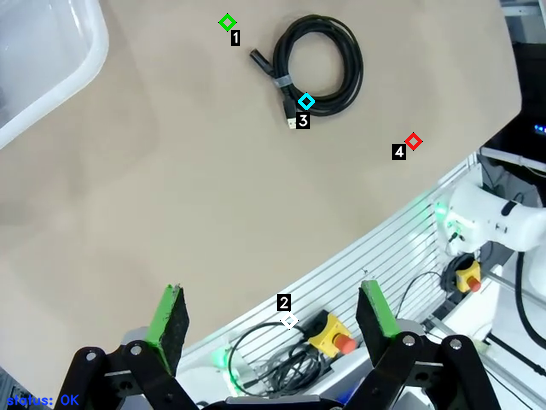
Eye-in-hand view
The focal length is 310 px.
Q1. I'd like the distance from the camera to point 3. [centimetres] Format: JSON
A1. {"answer_cm": 34.5}

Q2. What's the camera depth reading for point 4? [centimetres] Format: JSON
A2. {"answer_cm": 44.9}

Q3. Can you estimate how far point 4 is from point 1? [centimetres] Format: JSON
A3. {"answer_cm": 32.9}

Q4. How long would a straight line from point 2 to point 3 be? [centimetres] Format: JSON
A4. {"answer_cm": 48.3}

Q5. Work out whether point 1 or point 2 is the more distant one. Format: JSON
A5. {"answer": "point 2"}

